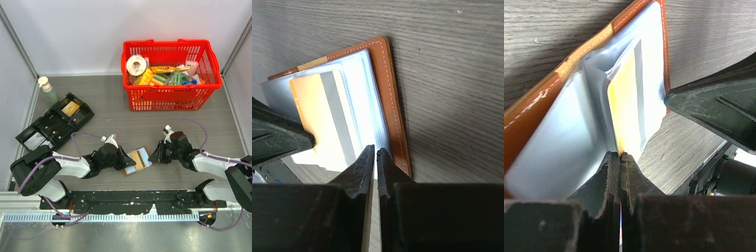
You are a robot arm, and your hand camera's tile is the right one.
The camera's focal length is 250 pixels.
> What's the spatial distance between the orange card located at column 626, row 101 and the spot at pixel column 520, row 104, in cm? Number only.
5.8
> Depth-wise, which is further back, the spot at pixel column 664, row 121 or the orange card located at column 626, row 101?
spot at pixel column 664, row 121
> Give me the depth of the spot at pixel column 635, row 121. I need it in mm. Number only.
157
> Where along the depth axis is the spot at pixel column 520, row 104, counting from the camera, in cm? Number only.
10.2
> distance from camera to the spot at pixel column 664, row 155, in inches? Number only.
10.0
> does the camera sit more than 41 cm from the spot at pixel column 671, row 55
No
